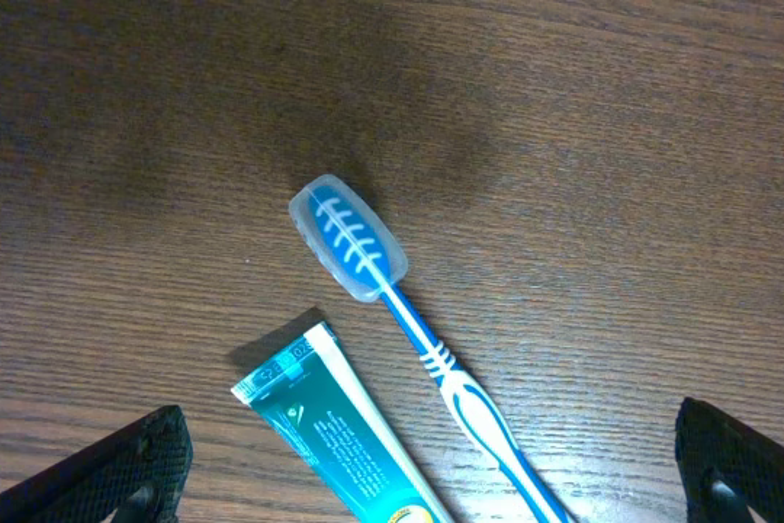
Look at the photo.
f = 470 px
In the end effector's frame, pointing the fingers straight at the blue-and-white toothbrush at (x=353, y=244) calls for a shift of 1.7 cm to the left and 2.2 cm up.
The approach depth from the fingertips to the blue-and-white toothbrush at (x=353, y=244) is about 4.7 cm.
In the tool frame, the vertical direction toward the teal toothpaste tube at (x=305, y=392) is down.
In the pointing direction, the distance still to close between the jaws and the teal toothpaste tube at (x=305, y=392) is 4.3 cm.
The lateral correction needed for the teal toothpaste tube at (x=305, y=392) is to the left.
